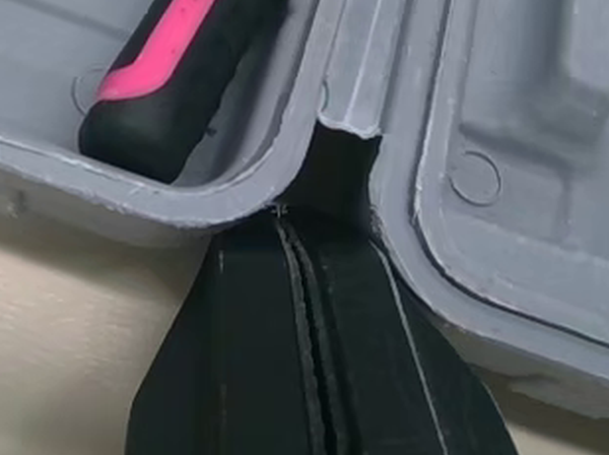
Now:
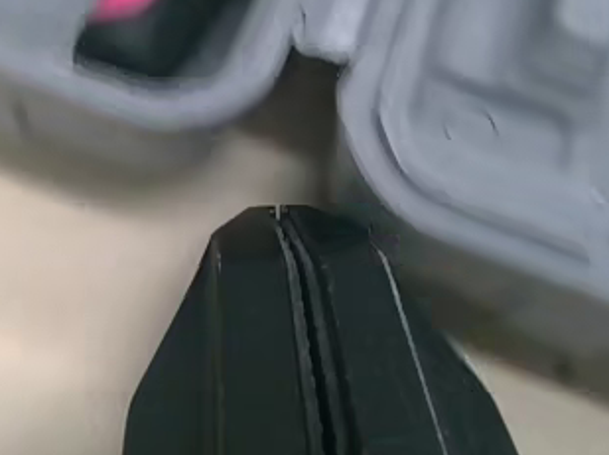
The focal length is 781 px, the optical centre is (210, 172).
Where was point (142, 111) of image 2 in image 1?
moved
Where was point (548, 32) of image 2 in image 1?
moved
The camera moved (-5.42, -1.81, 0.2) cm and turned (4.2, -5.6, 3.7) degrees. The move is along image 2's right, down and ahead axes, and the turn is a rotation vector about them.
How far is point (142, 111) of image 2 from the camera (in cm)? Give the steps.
Same point in image 1: it moved, so can't triangulate
Estimated depth ≈ 9.0 cm
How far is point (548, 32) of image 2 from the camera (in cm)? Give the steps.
Same point in image 1: it moved, so can't triangulate
Estimated depth ≈ 10.9 cm
